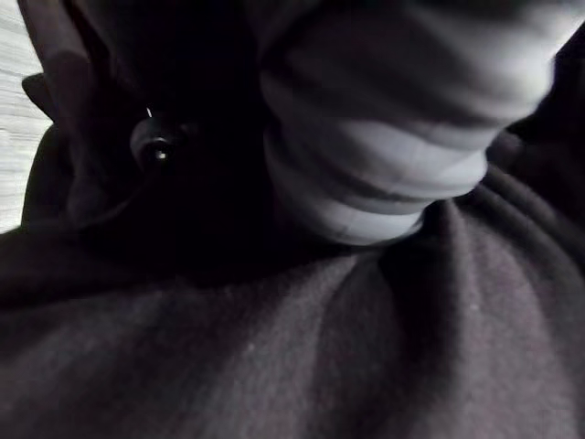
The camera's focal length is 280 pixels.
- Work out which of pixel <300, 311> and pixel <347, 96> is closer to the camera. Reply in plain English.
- Going with pixel <347, 96>.
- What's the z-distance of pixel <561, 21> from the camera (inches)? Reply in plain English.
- Looks like 2 in.
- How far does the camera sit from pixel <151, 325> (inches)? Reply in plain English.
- Looks like 3 in.
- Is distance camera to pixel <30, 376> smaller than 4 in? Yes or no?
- Yes.
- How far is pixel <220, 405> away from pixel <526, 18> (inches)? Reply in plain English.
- Close to 4 in.
